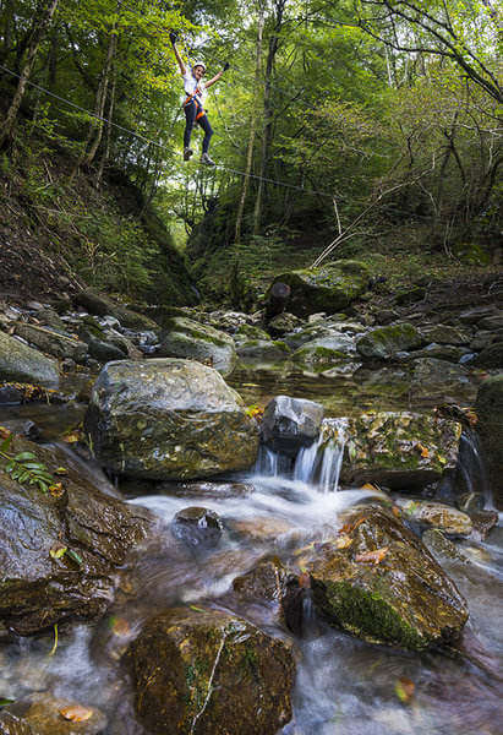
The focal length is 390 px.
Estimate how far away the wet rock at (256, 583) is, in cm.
225.0
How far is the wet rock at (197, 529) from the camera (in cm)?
271.5
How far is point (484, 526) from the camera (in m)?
3.13
